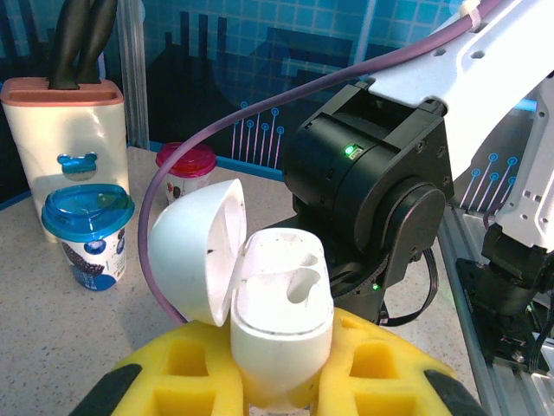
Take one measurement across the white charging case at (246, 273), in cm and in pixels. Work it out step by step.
Physical size ≈ 4.4 cm
Edges: (184, 196), (321, 367)
Size in pixels = √((321 - 184)² + (367 - 196)²) = 219 px
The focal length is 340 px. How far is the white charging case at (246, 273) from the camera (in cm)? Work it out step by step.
Distance = focal length × physical size / size in pixels = 340 × 4.4 / 219 = 6.8 cm
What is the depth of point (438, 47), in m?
0.178
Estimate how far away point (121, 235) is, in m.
0.404
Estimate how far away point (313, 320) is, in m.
0.061
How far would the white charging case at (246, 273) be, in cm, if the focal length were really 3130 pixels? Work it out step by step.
Distance = focal length × physical size / size in pixels = 3130 × 4.4 / 219 = 62.9 cm
